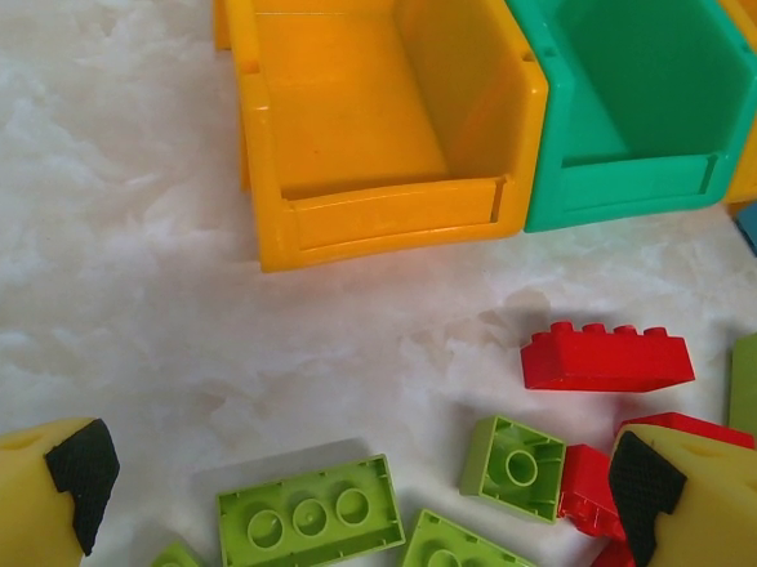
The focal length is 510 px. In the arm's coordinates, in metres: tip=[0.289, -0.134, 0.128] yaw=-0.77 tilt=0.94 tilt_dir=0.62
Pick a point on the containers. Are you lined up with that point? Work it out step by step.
Containers: at (391, 213)
Where the gripper would land, going straight down: (290, 480)
Offset right in the picture ≈ 0.031 m
Offset up in the picture ≈ 0.099 m
Picture right, in the arm's axes = (cos(yaw), sin(yaw)) = (cos(-0.77), sin(-0.77)) = (0.718, -0.696)
Picture up, in the arm's axes = (-sin(yaw), cos(yaw)) = (0.696, 0.718)
Move = offset right · picture right + offset up · picture up = 0.031 · (0.718, -0.696) + 0.099 · (0.696, 0.718) = (0.091, 0.050) m
Target = tip + move = (0.289, -0.134) + (0.091, 0.050) = (0.380, -0.084) m
Length of the move = √(0.091² + 0.050²) = 0.104 m
Lined up (within 0.02 m)? 0.104 ≥ 0.02, so no
